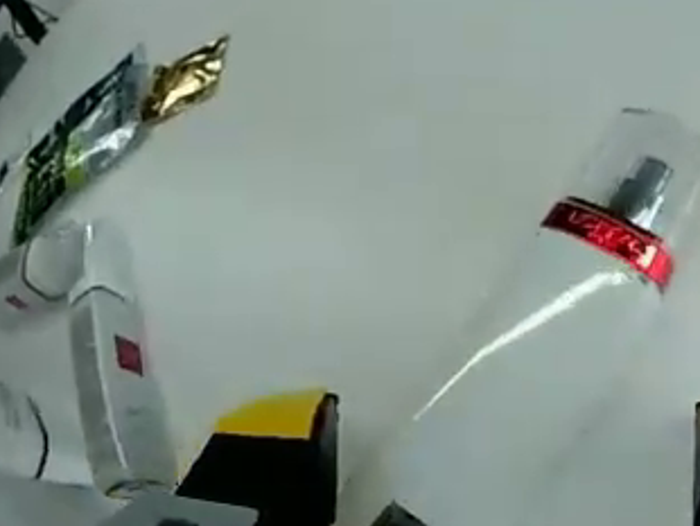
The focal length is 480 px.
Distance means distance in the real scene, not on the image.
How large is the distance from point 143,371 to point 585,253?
17.3 cm

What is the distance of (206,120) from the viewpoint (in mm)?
254

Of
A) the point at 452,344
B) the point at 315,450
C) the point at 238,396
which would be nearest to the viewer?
the point at 315,450

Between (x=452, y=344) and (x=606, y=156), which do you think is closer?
(x=606, y=156)

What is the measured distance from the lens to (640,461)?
11.2cm

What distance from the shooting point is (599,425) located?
0.12 m

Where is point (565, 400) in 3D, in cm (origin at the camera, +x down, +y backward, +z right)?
(3.3, -9.7, 4.6)

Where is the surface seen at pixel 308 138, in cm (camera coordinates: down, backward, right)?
(-5.6, -21.6, -2.1)

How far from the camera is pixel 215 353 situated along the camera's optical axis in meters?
0.19

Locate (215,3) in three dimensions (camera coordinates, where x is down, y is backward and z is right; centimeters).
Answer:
(-19.2, -32.7, -11.9)

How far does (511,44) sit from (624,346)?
6.20 inches

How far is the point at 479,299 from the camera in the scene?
0.502ft

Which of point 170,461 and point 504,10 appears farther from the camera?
point 504,10

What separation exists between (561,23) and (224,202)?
18.2 centimetres

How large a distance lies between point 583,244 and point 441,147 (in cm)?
9.3

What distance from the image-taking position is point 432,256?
16.6 centimetres

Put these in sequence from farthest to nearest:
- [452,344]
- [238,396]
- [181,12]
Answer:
[181,12]
[238,396]
[452,344]

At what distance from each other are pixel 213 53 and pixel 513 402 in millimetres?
276

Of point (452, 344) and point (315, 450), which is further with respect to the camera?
point (452, 344)

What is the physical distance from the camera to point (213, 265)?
206mm

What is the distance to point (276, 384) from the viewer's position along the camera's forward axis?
0.559 feet

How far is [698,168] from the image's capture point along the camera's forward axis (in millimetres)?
103

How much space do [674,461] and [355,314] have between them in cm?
11.5
